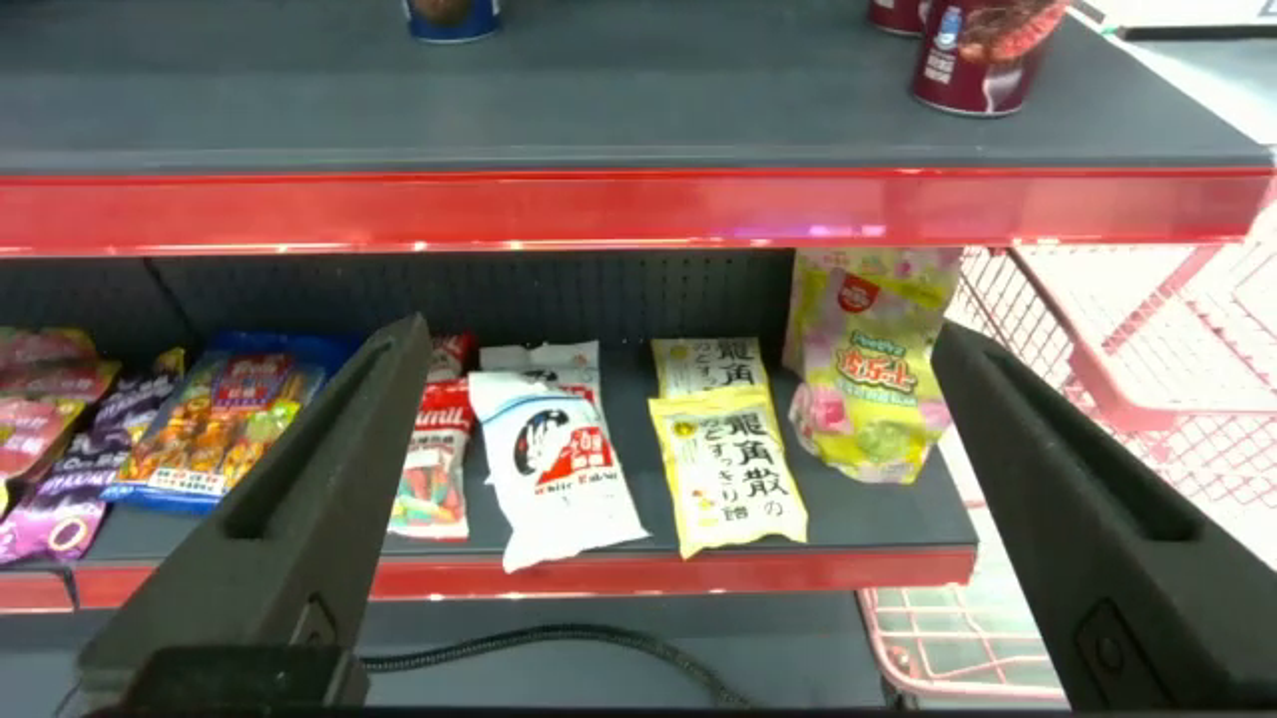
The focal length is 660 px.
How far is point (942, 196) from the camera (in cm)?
32.8
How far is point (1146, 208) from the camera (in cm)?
33.2
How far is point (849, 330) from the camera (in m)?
0.623
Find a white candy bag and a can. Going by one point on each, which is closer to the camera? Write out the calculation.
White candy bag: at (555, 477), depth ≈ 62.6 cm
Can: at (982, 50), depth ≈ 34.2 cm
Comparison: 34.2 < 62.6
Closer: can
